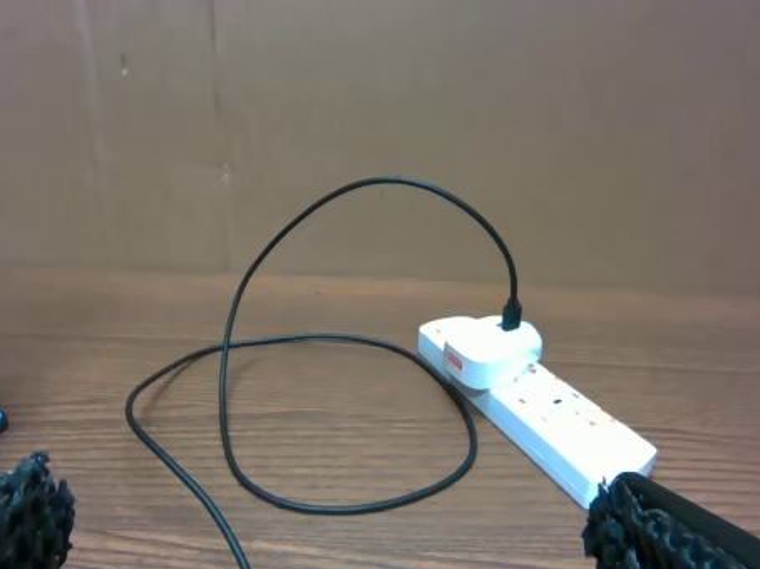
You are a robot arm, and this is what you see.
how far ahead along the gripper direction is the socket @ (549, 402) ~0.245 m
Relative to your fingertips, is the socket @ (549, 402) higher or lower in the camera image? higher
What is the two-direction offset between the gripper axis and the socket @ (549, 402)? 0.143 m to the right and 0.152 m down
